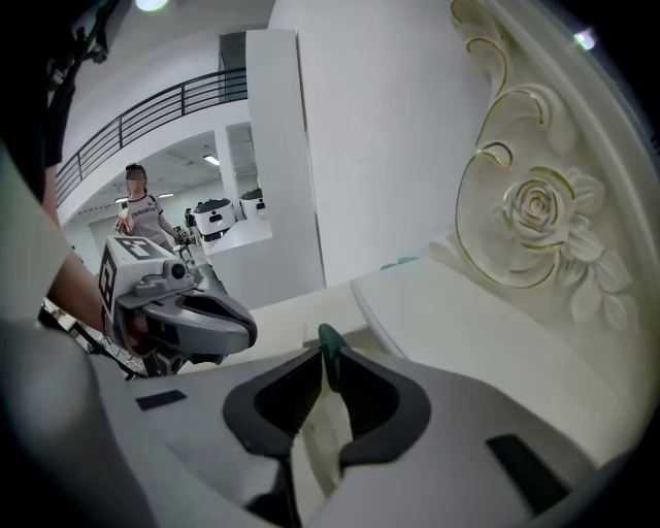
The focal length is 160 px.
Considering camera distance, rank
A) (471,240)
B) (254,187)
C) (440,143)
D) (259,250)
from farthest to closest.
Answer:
(254,187)
(259,250)
(440,143)
(471,240)

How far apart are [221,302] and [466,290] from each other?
26.4cm

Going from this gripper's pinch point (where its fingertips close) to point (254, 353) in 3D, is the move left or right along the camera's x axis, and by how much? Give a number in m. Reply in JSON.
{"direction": "left", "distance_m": 0.107}

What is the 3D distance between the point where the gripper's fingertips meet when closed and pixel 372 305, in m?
0.06

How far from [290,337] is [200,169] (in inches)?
171.24

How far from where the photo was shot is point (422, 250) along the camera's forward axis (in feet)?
0.76

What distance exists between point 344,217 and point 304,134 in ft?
1.62

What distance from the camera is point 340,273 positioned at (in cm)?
68.1

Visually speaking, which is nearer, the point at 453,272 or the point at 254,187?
the point at 453,272

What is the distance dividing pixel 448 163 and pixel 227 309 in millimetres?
310

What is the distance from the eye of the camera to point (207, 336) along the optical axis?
0.321 ft

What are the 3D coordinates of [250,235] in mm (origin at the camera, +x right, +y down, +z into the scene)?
(-475, -196, 855)

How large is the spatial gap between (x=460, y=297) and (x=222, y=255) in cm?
91.0

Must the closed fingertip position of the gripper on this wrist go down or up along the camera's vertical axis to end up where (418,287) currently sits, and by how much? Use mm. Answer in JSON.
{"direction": "up", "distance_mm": 33}

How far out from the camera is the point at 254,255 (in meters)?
0.78

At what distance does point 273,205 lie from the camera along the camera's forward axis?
0.70 metres

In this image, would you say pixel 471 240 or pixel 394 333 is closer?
pixel 394 333

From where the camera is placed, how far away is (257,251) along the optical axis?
772 mm

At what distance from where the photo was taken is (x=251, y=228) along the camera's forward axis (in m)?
1.02

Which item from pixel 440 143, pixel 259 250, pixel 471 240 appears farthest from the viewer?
pixel 259 250

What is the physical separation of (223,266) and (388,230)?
81.8 cm

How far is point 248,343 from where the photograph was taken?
0.380ft

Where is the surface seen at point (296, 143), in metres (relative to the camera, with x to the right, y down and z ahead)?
(-0.157, -0.579, 0.603)

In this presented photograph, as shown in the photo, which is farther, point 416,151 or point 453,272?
point 416,151

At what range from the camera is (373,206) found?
0.34 meters

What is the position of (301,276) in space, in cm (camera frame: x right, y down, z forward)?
(-17.2, 4.9, 92.6)

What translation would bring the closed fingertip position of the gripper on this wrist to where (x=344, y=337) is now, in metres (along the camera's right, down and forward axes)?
(0.022, 0.016, 0.042)
